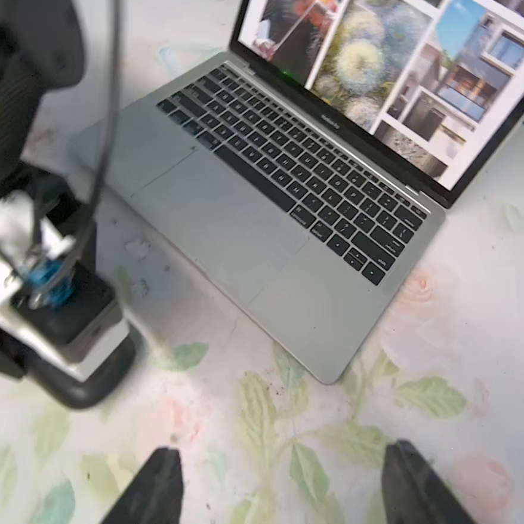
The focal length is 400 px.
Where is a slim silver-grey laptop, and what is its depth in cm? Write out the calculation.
Location: (296, 161)
Edge pixels: (240, 8), (472, 178)
Size in pixels = sqrt((472 - 240)**2 + (178 - 8)**2) = 288 px
Actual size ~ 29.9 cm
Distance from the camera = focal length * actual size / size in pixels = 400 * 29.9 / 288 = 41.5 cm
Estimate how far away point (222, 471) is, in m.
0.27
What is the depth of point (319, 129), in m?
0.45
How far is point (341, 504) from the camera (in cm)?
26.6
